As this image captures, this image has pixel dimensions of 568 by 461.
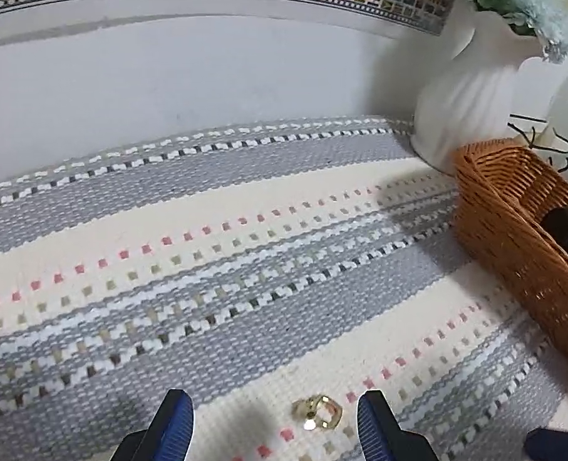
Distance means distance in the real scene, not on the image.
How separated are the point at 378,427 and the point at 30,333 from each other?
0.521ft

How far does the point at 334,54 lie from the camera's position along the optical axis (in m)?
0.320

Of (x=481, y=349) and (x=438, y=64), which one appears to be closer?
(x=481, y=349)

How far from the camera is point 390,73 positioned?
37.6 centimetres

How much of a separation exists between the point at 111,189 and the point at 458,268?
245mm

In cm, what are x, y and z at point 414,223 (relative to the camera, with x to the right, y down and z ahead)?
(10.1, -0.7, 28.9)

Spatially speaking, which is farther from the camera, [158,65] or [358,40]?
[358,40]

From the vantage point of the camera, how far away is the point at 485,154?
10.86 inches

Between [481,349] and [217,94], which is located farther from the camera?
[217,94]

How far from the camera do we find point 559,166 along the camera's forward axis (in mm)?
557

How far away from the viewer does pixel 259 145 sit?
0.968ft

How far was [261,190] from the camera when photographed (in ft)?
0.868

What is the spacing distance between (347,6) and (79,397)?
0.336 metres

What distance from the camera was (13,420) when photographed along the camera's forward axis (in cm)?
12.1

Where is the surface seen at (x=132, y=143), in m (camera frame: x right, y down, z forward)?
(-0.106, -0.065, 0.256)

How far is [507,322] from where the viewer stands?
0.234 m

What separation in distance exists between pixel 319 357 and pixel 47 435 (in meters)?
0.134
